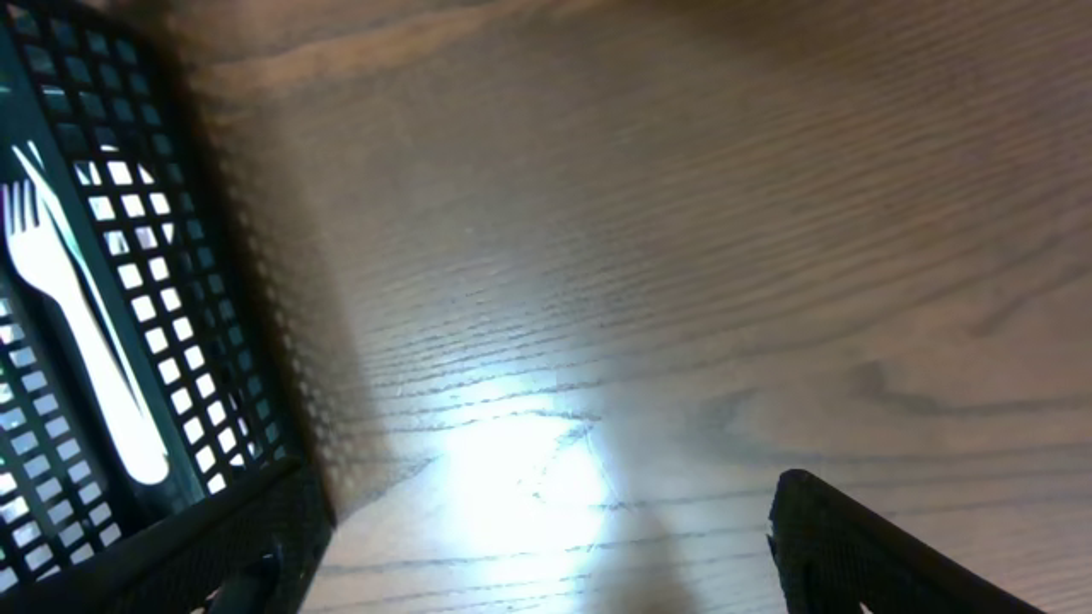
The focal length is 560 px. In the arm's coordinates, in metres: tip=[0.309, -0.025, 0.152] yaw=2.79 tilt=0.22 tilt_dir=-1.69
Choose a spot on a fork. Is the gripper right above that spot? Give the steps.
Fork: at (77, 324)
Spot straight below the gripper: (561, 303)
Offset right in the image ≈ -0.236 m
Offset up in the image ≈ -0.013 m
Image right, in the arm's axes = (cos(yaw), sin(yaw)) = (cos(2.79), sin(2.79)) = (-0.939, 0.344)
Image up, in the arm's axes = (-sin(yaw), cos(yaw)) = (-0.344, -0.939)
Move = offset right × image right + offset up × image up = -0.236 × (-0.939, 0.344) + (-0.013) × (-0.344, -0.939) = (0.226, -0.069) m
Target = tip + move = (0.309, -0.025) + (0.226, -0.069) = (0.535, -0.094) m
Length of the move = √(0.226² + (-0.069)²) = 0.236 m
Lined up (within 0.02 m)? 0.236 ≥ 0.02, so no
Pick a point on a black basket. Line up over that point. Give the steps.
Black basket: at (103, 290)
Spot straight below the gripper: (561, 303)
Offset right in the image ≈ -0.145 m
Offset up in the image ≈ 0.020 m
Image right, in the arm's axes = (cos(yaw), sin(yaw)) = (cos(2.79), sin(2.79)) = (-0.939, 0.344)
Image up, in the arm's axes = (-sin(yaw), cos(yaw)) = (-0.344, -0.939)
Move = offset right × image right + offset up × image up = -0.145 × (-0.939, 0.344) + 0.020 × (-0.344, -0.939) = (0.129, -0.069) m
Target = tip + move = (0.309, -0.025) + (0.129, -0.069) = (0.438, -0.094) m
Length of the move = √(0.129² + (-0.069)²) = 0.146 m
Lined up already (within 0.02 m)? 0.146 ≥ 0.02, so no
